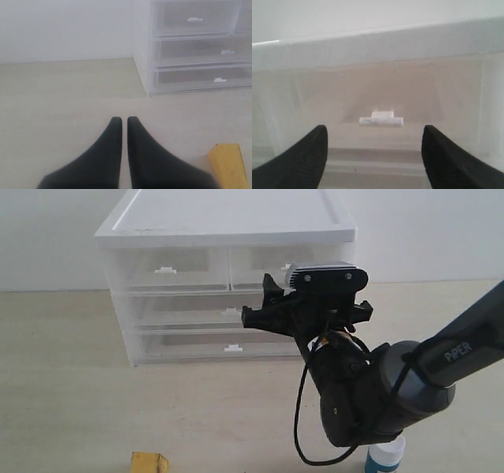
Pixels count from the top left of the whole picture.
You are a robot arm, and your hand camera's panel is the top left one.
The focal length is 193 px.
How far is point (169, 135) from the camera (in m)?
0.368
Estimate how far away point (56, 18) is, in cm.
58.7
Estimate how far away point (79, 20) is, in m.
0.595
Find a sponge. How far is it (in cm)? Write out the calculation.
Position in the image: (228, 165)
Endpoints: (213, 171), (243, 164)
Apparent span = sqrt((243 - 213)^2 + (171 - 164)^2) = 31 px
Physical span ≈ 4.4 cm
Depth = focal length * physical span / apparent span = 193 * 4.4 / 31 = 27.4 cm
